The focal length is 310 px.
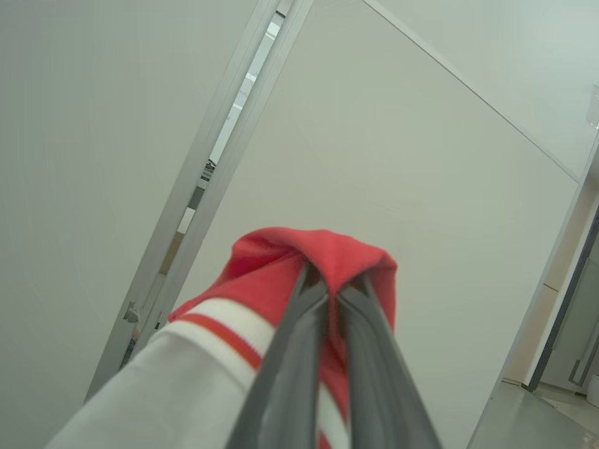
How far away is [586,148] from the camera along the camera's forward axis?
0.871m

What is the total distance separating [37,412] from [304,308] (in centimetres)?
74.9

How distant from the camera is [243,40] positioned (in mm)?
574

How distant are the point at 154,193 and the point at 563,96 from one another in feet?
3.638

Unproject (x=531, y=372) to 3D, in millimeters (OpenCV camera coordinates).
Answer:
(2465, 1584, 3030)

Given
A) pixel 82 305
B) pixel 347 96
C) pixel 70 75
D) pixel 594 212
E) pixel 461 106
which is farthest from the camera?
pixel 594 212

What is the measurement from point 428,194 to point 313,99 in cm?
35.6

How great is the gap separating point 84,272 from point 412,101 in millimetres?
745

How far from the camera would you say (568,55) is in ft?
2.650

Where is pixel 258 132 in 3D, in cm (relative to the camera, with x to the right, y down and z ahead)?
(-7.9, -18.0, 60.4)

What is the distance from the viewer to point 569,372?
10.278 ft

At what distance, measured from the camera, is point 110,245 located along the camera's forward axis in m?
0.563

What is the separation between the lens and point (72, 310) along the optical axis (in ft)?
1.833

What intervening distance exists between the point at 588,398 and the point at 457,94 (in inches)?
168.89

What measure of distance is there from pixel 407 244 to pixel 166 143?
0.562 meters

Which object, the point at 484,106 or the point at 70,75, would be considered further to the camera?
the point at 484,106

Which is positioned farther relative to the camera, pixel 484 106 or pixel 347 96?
pixel 484 106

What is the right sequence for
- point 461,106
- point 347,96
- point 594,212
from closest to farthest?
point 347,96, point 461,106, point 594,212

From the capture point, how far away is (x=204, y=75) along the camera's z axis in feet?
1.854

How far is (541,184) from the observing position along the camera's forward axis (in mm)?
831

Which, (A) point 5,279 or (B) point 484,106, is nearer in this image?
(A) point 5,279

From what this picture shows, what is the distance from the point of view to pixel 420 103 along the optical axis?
68.8 centimetres

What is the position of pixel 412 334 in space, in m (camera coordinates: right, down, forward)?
(0.290, 0.283, 0.765)
